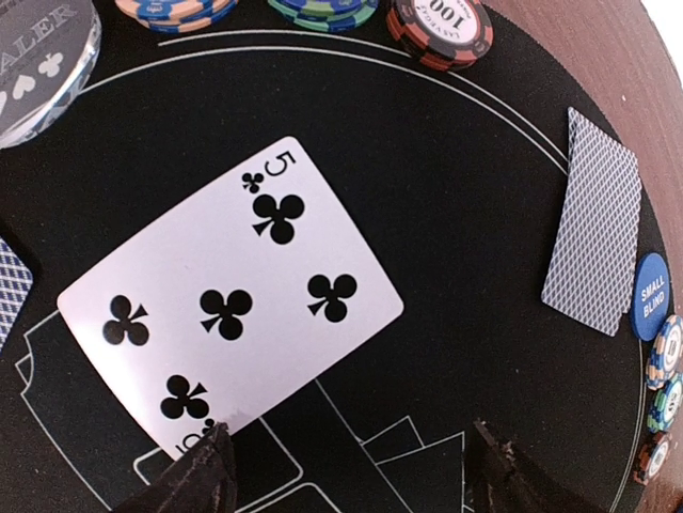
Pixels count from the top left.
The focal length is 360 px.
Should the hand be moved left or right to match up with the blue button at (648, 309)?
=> right
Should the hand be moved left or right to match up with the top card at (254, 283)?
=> left
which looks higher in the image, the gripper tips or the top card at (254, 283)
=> the top card at (254, 283)
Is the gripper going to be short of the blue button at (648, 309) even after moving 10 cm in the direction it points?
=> no
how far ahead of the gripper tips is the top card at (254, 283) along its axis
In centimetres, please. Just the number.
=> 2.2
